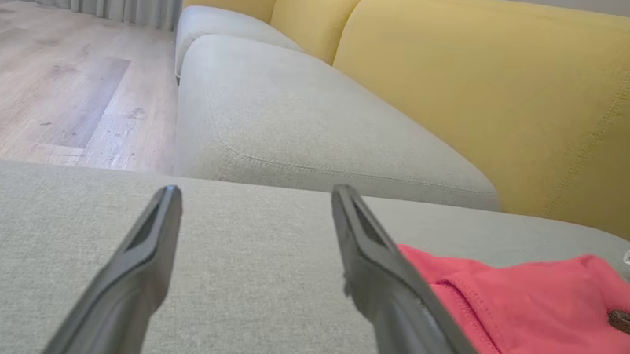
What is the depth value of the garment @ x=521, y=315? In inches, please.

Approx. 9.8in.

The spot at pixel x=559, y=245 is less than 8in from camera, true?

No.

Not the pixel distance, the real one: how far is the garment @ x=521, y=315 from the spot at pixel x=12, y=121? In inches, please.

Approx. 53.2in.

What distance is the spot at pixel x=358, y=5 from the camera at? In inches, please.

Approx. 61.0in.

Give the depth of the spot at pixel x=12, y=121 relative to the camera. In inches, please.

Approx. 41.3in.

